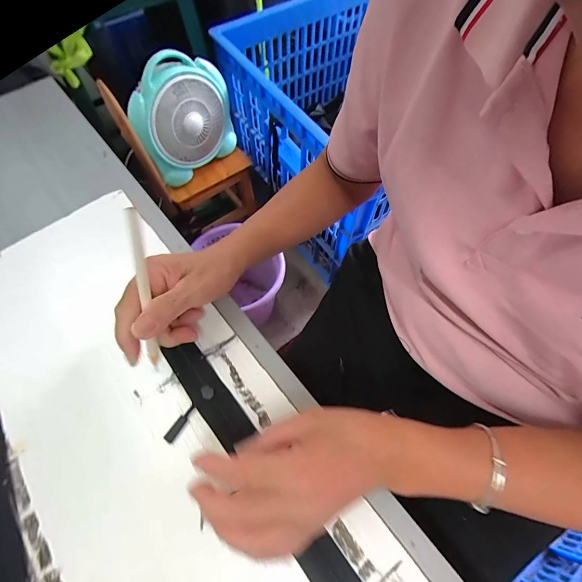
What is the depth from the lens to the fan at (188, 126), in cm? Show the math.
Opposite edges: (160, 50), (225, 157)
Physical size across the line of sight ≈ 28.2 cm
Size in pixels = √((225 - 160)² + (157 - 50)²) = 125 px
Focal length ≈ 330 px
Distance from the camera = focal length · physical size / size in pixels = 330 · 28.2 / 125 = 74.4 cm
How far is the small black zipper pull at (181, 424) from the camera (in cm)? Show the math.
Opposite edges: (194, 405), (166, 442)
Physical size across the line of sight ≈ 4.1 cm
Size in pixels = √((194 - 166)² + (442 - 405)²) = 46 px
Distance from the camera = focal length · physical size / size in pixels = 330 · 4.1 / 46 = 29.4 cm
